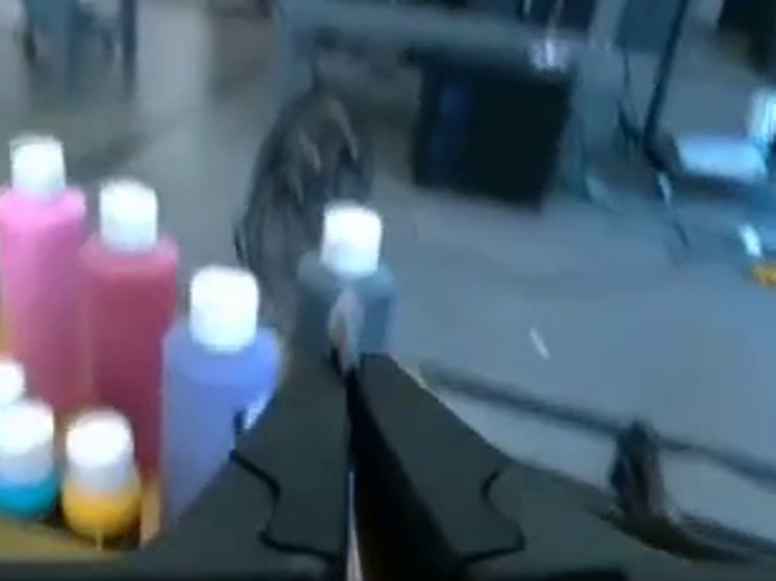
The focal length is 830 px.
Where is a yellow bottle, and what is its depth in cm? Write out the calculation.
Location: (100, 447)
Edge pixels: (101, 412), (101, 541)
Apparent span = 541 - 412 = 129 px
Real span: about 5.3 cm
Distance = focal length * real span / apparent span = 830 * 5.3 / 129 = 34.1 cm
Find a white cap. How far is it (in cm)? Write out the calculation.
Location: (221, 295)
Edge pixels: (223, 267), (223, 351)
Apparent span = 351 - 267 = 84 px
Real span: about 3.4 cm
Distance = focal length * real span / apparent span = 830 * 3.4 / 84 = 33.6 cm
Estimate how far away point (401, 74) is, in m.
3.376
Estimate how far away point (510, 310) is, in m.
2.254
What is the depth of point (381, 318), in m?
0.398
